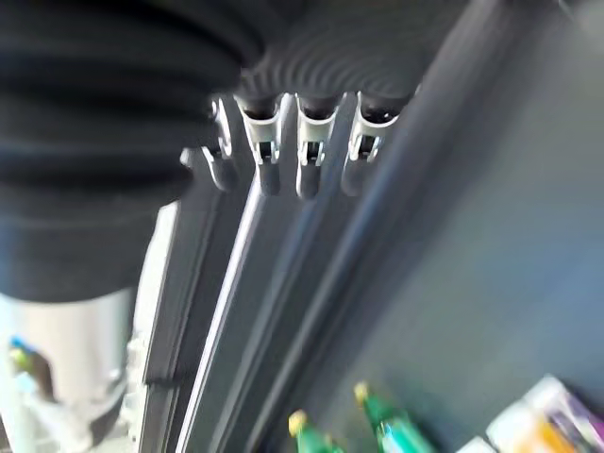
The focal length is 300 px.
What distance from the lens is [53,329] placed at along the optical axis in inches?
5.28

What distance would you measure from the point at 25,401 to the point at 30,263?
20.4 centimetres

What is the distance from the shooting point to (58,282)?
6.8 centimetres

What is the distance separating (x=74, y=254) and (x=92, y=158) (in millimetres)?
24

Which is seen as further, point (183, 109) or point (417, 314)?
point (417, 314)

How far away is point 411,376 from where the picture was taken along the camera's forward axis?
19.40 inches

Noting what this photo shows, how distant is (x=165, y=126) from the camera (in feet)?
0.196

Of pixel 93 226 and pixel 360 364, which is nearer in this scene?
pixel 93 226

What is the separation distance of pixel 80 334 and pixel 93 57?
13.6 cm

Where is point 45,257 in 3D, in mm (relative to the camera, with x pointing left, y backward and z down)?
(52, -64, 4)

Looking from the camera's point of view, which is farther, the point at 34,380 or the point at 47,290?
the point at 34,380

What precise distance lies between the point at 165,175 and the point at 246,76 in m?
0.029

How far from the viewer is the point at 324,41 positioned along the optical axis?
0.214 ft

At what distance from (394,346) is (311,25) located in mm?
540

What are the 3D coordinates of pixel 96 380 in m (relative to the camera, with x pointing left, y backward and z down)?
(0.104, -0.164, 0.077)

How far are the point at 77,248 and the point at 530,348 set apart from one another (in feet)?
1.553

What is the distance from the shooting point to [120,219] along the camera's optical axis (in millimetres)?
64

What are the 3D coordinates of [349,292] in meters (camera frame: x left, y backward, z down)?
(-0.118, -0.570, 0.098)

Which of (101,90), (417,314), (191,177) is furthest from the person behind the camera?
(417,314)

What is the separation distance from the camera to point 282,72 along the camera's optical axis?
0.234ft

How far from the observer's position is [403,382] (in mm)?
507

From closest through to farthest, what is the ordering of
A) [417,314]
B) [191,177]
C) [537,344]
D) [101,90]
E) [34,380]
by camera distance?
[101,90]
[191,177]
[34,380]
[537,344]
[417,314]

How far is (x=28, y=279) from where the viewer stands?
0.066 meters
